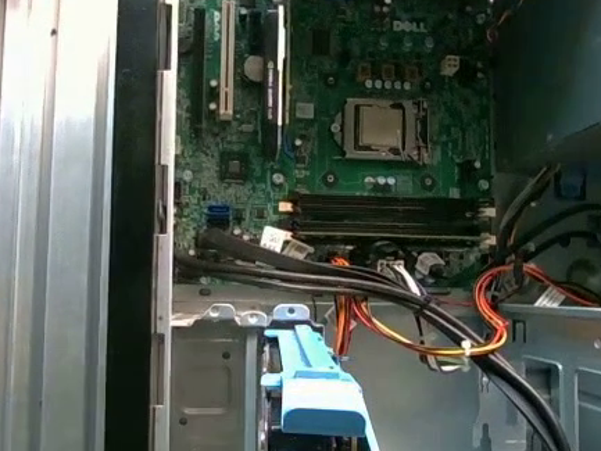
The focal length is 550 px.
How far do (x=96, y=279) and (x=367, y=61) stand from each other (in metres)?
0.261

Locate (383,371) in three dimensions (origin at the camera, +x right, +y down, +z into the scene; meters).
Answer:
(0.064, 0.113, 0.420)

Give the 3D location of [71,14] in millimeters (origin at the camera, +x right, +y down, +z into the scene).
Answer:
(-177, -163, 426)

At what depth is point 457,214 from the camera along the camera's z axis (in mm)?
415

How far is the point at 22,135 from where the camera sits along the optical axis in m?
0.410

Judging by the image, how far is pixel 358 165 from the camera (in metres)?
0.416

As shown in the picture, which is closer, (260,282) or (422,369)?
(260,282)

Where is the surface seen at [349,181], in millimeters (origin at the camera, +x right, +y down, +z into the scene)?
(36, -33, 414)

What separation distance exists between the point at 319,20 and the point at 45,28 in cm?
21.2

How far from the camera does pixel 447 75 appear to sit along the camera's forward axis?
434 mm

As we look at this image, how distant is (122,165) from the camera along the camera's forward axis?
241 millimetres

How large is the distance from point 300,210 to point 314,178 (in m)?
0.029

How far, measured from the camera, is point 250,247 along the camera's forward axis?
33.2 centimetres

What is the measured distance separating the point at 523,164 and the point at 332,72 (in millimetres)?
157

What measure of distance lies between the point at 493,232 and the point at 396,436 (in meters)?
0.173

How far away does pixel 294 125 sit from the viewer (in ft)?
1.363

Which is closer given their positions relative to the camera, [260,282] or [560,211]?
[260,282]

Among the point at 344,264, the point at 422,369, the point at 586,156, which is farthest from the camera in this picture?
the point at 422,369

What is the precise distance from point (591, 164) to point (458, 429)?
22.5cm

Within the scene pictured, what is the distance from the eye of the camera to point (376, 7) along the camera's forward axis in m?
0.428

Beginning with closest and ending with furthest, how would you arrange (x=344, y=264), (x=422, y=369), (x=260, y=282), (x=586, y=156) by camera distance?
(x=260, y=282) → (x=344, y=264) → (x=586, y=156) → (x=422, y=369)

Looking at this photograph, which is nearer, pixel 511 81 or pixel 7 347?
pixel 7 347

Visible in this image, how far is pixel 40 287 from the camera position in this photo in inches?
15.62
